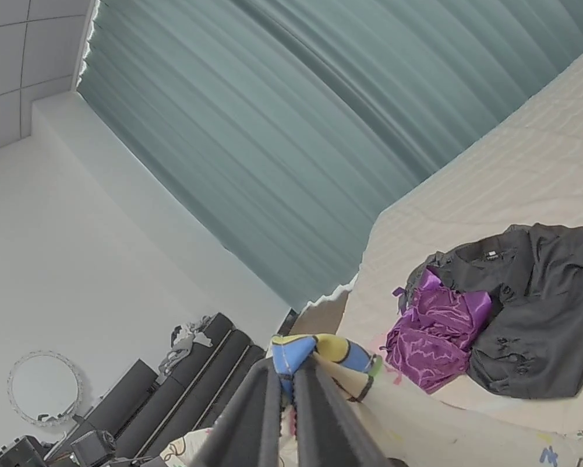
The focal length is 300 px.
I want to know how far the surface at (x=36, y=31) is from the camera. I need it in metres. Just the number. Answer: 1.4
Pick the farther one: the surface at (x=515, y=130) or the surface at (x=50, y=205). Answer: surface at (x=50, y=205)
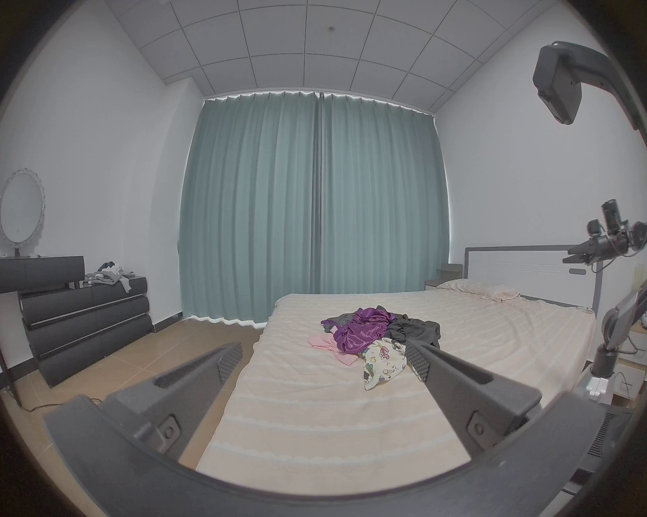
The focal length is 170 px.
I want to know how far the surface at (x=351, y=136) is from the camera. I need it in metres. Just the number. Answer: 1.8
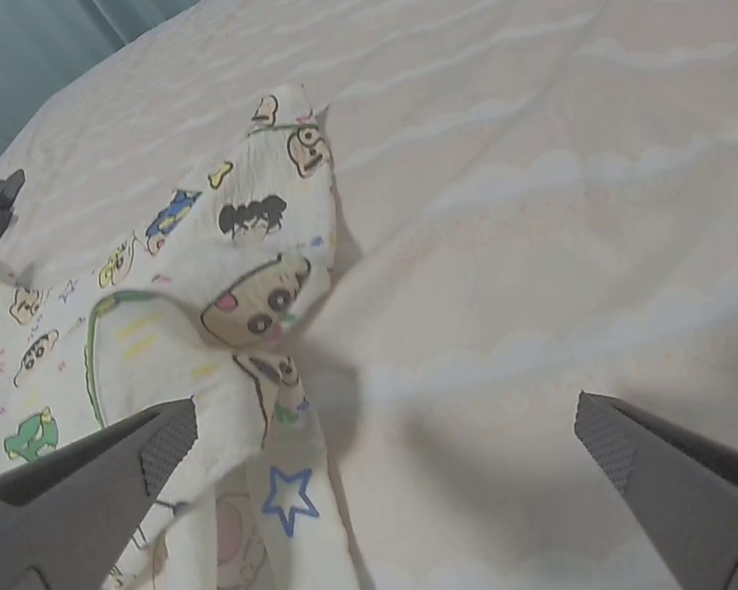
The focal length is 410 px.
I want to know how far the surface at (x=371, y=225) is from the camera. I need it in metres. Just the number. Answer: 0.2
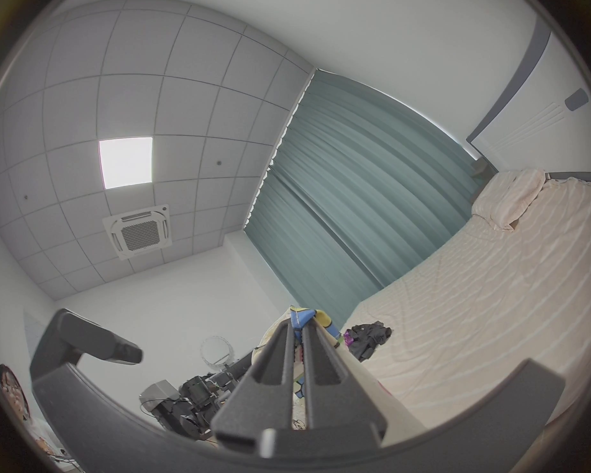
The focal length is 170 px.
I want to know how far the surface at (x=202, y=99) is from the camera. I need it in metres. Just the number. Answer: 1.3
